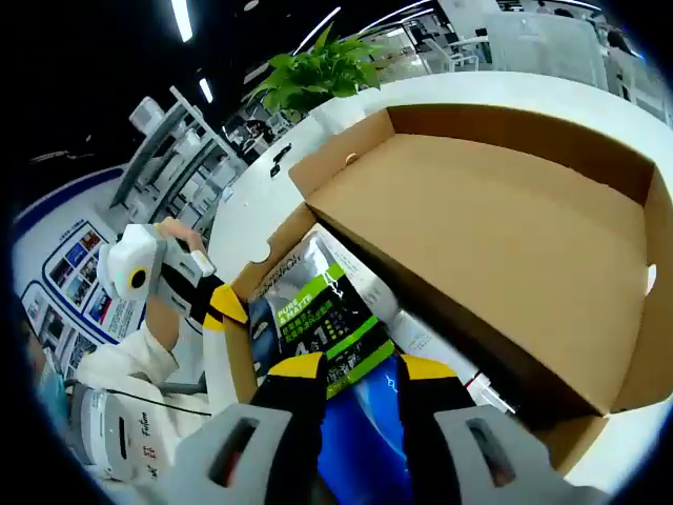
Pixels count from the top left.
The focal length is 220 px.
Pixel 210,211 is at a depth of 75.9 inches.
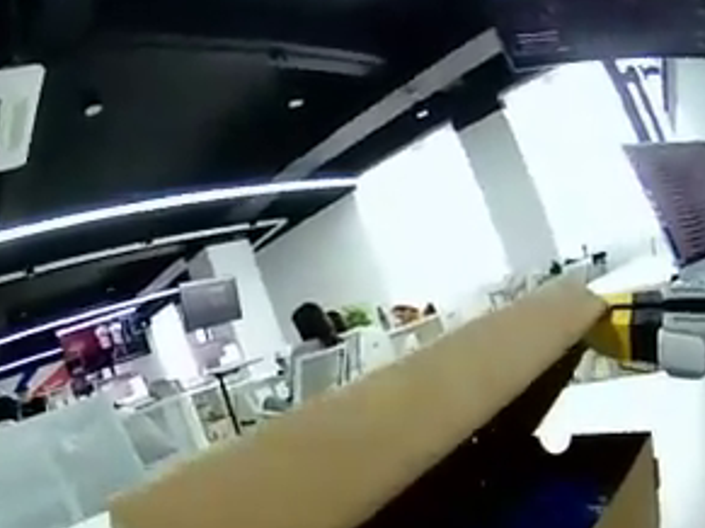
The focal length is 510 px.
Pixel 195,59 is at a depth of 118.3 inches.
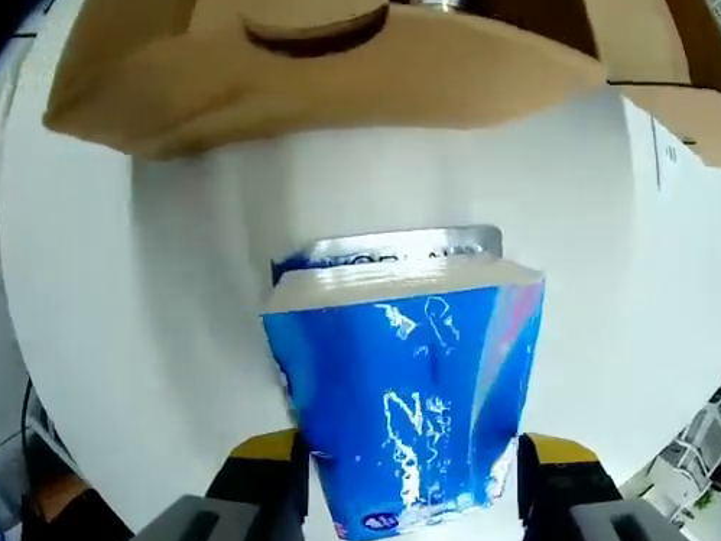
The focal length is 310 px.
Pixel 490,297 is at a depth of 3.5 inches.
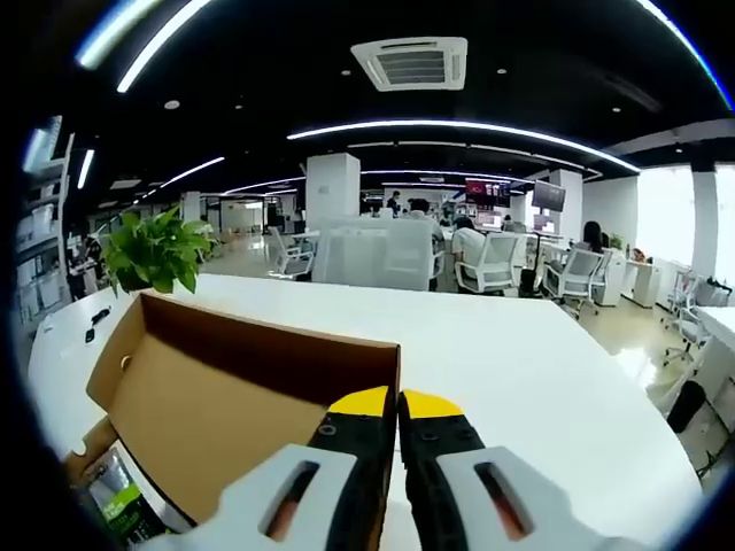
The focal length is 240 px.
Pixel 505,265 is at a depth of 87.0 inches.
